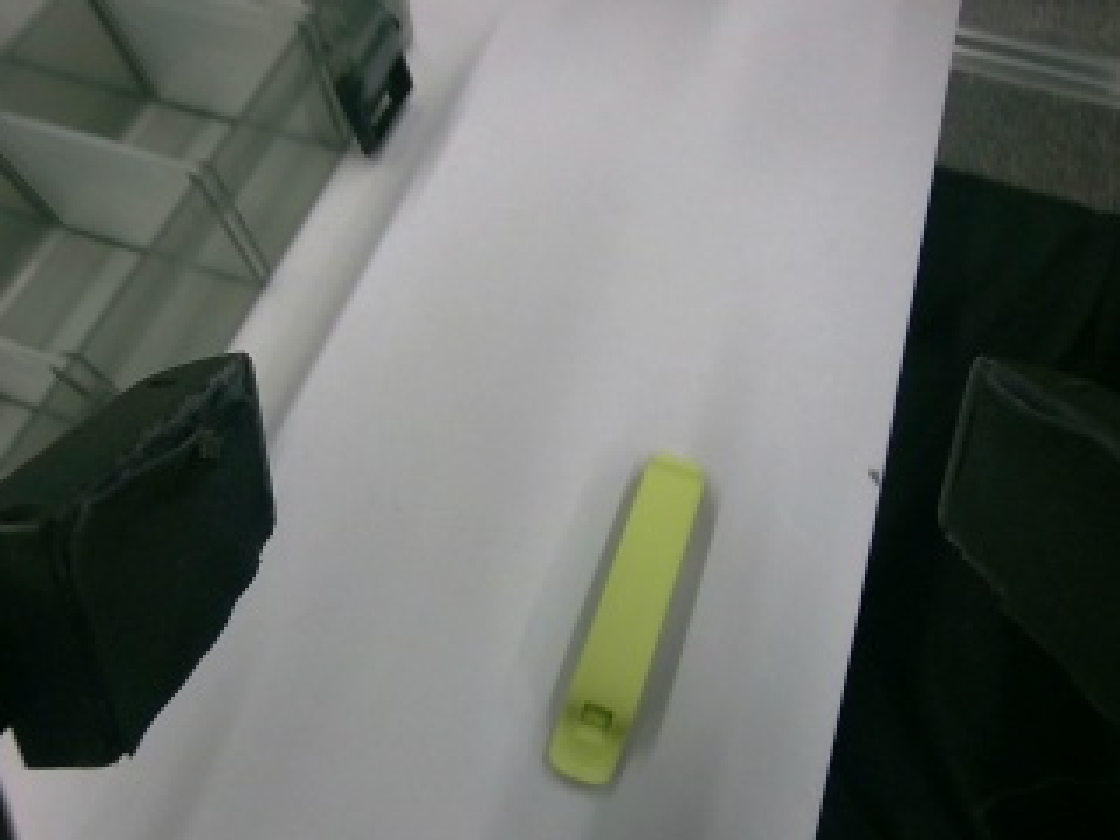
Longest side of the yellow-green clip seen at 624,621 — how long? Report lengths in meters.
About 0.067 m.
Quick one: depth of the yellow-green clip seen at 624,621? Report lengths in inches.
About 5.9 in.
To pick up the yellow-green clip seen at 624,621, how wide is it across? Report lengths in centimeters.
About 1.3 cm.
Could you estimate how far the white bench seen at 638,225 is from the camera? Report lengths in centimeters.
About 20.2 cm.
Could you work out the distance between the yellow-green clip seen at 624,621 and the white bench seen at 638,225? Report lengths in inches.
About 4.2 in.
